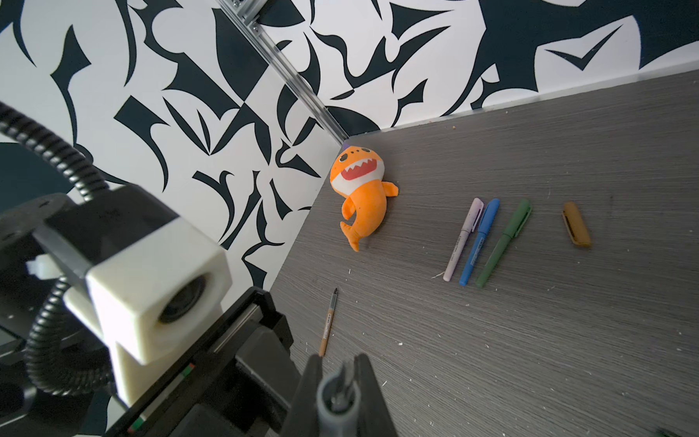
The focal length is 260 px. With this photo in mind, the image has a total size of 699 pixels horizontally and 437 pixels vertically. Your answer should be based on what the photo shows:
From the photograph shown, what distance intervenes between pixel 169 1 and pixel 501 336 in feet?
2.784

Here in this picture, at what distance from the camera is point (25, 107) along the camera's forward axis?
0.424m

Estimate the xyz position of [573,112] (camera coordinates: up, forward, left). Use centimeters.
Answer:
(15.5, 42.8, -35.0)

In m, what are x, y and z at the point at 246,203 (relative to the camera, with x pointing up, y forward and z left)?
(0.038, 0.702, 0.284)

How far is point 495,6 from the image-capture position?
42.6cm

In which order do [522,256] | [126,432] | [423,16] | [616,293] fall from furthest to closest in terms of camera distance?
1. [423,16]
2. [522,256]
3. [616,293]
4. [126,432]

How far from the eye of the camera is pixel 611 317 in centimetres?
28.9

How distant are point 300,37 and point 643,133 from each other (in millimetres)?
652

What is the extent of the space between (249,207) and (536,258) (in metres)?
0.635

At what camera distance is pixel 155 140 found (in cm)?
55.3

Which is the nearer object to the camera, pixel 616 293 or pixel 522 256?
pixel 616 293

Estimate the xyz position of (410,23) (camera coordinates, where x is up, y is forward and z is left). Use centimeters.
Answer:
(34.6, 50.1, -11.5)

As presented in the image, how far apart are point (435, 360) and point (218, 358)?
32.5 cm

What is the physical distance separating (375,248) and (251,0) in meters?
0.583

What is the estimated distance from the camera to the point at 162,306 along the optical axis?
0.071 meters

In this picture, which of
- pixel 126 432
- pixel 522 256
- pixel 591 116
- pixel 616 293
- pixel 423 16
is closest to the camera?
pixel 126 432

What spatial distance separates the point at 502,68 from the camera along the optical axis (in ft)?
1.631

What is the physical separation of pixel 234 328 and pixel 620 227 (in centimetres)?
42.3

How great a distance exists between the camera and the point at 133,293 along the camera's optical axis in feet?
0.219

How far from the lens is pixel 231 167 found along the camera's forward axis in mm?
668

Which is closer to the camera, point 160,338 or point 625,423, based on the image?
point 160,338

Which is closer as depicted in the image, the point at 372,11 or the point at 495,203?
the point at 495,203

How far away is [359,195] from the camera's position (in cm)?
55.1
